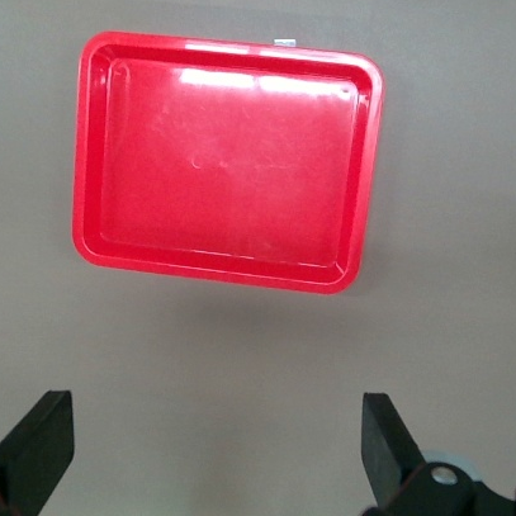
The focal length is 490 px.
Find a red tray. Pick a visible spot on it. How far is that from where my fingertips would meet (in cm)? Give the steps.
Where the fingertips would meet: at (219, 403), depth ≈ 16.4 cm
Red tray: at (226, 160), depth ≈ 57.0 cm
Ahead = object depth - fingertip depth = 57.0 - 16.4 = 40.6 cm
Right of the fingertips ≈ -1.7 cm
Down from the fingertips ≈ -12.8 cm
Total distance = sqrt(ahead^2 + right^2 + down^2) = sqrt(40.6^2 + (-1.7)^2 + (-12.8)^2) = 42.6 cm
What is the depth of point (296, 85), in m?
0.549
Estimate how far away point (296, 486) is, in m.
0.633
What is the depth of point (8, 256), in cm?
61.5
